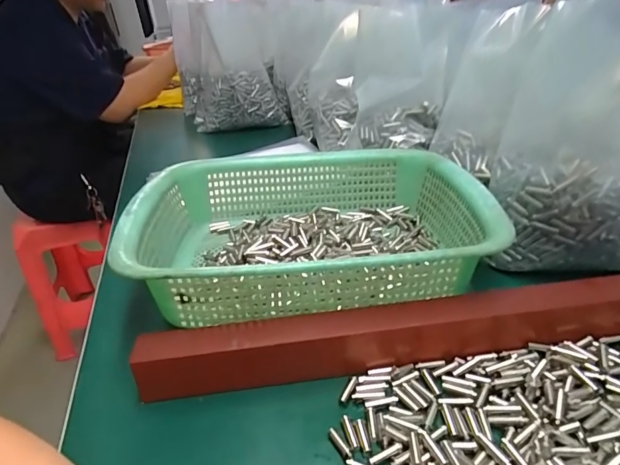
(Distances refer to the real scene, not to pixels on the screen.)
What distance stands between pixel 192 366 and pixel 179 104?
92.5 centimetres

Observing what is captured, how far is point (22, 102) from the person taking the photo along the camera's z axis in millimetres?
1052

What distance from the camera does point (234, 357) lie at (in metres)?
0.274

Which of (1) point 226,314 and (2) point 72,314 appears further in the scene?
(2) point 72,314

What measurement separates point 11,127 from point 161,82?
39.2 centimetres

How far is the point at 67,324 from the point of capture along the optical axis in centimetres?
145.7

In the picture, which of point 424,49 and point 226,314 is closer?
point 226,314

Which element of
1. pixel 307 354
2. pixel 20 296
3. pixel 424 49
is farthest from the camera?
pixel 20 296

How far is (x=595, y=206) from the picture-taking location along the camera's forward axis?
0.313m

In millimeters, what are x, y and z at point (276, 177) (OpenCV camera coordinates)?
(-37, -60, 465)

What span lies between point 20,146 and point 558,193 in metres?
1.210

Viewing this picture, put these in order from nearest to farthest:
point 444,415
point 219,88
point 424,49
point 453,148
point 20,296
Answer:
point 444,415 < point 453,148 < point 424,49 < point 219,88 < point 20,296

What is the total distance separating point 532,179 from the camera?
1.107 feet

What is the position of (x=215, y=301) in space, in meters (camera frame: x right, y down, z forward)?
(-0.067, 0.050, 0.303)

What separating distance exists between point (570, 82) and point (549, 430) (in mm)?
294

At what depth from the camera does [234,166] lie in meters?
0.464

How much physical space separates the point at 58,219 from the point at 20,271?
31.9 cm

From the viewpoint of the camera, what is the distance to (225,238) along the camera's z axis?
45.6 cm

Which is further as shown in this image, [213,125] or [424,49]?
[213,125]

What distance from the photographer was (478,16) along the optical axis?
1.547 ft

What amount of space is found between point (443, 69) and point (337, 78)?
0.181m

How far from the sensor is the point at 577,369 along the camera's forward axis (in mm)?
272

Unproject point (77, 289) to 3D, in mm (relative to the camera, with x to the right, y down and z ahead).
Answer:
(-926, 225, 1684)
